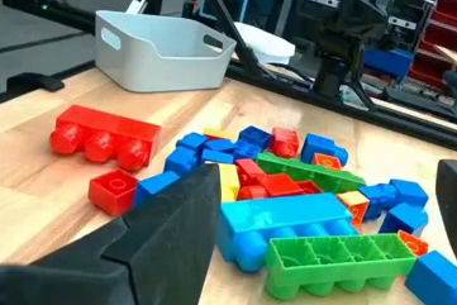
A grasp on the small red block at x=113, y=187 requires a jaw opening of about 3.8 centimetres.
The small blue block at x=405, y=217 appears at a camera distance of 41.8 centimetres.
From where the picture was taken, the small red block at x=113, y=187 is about 34.1 centimetres away.
